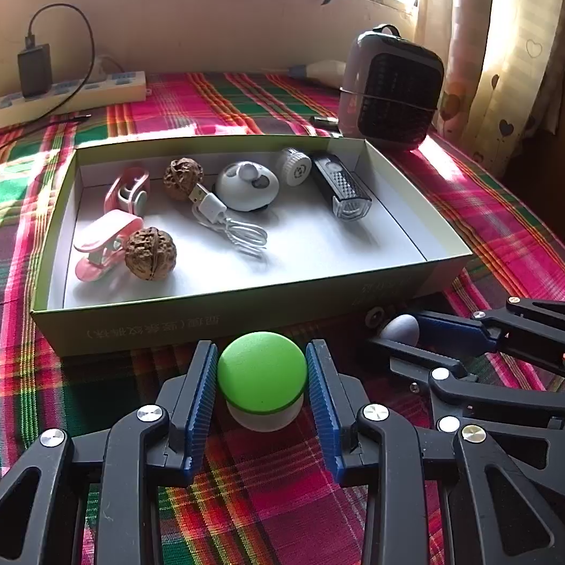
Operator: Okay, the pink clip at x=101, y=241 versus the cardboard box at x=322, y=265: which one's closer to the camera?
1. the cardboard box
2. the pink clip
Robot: 2.
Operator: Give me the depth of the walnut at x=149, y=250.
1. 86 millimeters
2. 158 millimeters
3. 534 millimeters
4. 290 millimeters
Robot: 2.
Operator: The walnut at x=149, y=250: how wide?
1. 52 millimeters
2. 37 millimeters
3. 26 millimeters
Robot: 3.
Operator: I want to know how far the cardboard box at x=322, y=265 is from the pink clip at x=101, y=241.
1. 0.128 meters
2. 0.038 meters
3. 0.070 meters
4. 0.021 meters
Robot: 1.
